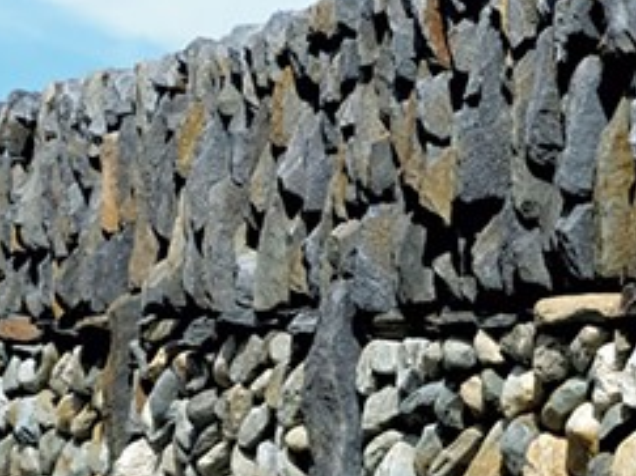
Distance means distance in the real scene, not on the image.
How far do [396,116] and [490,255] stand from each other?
1057mm

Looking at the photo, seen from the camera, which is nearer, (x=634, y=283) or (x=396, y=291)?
(x=634, y=283)

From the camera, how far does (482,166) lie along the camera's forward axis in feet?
25.8

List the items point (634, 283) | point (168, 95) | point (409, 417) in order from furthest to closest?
point (168, 95) > point (409, 417) > point (634, 283)

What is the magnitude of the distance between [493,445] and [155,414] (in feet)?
9.15

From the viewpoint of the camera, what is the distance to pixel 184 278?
32.2 feet

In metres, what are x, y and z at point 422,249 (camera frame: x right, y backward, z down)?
(0.46, -8.22, 0.05)

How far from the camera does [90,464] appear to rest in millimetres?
10713

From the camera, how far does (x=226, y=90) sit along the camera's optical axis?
9.94 metres

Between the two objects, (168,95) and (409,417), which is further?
(168,95)

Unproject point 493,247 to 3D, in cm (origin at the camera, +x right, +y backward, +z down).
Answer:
(73, -776, 4)

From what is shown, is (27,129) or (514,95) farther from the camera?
(27,129)

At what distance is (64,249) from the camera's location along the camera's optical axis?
11.2 metres

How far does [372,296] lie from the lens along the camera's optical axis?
27.7 ft

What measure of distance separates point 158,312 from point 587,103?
11.6 feet

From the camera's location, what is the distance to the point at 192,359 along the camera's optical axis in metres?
9.81

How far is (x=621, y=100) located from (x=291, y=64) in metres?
2.56

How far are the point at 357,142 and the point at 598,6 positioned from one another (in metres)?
1.75

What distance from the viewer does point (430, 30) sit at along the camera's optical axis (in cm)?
832

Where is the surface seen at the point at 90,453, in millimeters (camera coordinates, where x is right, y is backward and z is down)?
(-1339, -10730, 1271)

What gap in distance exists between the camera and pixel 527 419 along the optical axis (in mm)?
7555

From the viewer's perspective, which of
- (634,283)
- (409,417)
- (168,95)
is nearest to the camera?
(634,283)

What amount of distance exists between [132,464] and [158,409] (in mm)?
342
